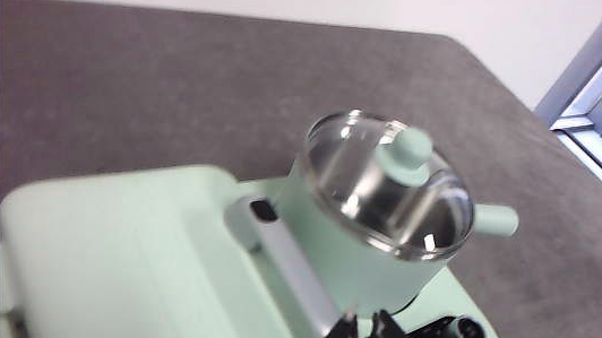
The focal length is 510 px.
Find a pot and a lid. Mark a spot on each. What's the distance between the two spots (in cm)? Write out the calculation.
Pot: pixel (358, 256), depth ~ 37.2 cm
Lid: pixel (388, 185), depth ~ 40.1 cm
Gap in the image plane ~ 5.7 cm
Depth gap = 40.1 - 37.2 = 2.9 cm
Straight-line distance = sqrt(gap in the image plane**2 + depth gap**2) = sqrt(5.7**2 + 2.9**2) = 6.4 cm
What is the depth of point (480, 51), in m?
1.28
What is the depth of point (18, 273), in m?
0.30
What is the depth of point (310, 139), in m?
0.41
